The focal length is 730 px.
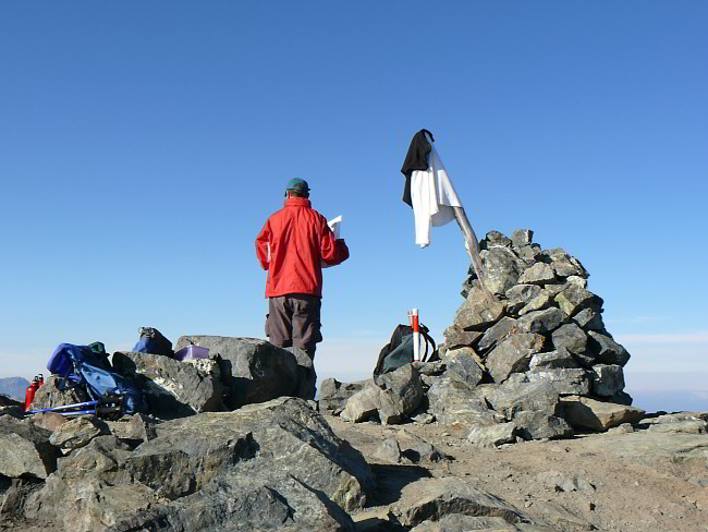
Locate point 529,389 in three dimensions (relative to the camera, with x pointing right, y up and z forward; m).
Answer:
(2.39, -1.68, 9.87)

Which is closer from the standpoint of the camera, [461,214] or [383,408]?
[383,408]

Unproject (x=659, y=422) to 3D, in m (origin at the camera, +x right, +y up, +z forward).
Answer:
(4.23, -2.17, 10.08)

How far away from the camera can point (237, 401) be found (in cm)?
988

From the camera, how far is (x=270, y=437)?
6035mm

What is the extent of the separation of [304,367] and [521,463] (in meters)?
4.36

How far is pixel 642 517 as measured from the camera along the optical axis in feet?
20.6

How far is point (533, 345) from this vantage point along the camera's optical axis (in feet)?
37.2

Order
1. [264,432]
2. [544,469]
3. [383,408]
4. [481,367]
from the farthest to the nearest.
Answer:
1. [481,367]
2. [383,408]
3. [544,469]
4. [264,432]

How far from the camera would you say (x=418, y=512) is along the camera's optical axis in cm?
550

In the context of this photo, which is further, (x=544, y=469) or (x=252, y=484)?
(x=544, y=469)

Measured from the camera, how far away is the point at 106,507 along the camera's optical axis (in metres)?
5.29

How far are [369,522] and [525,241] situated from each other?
8.83 m

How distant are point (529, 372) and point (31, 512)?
743cm

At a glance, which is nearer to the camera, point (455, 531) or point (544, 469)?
point (455, 531)

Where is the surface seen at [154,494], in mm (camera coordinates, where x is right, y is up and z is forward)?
(-1538, -1756, 5598)

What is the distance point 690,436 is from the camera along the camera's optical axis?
851 cm

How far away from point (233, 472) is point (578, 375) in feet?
22.4

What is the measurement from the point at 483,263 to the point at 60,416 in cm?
763

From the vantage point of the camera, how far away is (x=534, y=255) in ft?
42.8

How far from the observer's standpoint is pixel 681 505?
21.9ft

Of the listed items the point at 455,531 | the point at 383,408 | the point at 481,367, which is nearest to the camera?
the point at 455,531

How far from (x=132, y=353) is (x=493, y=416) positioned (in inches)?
187
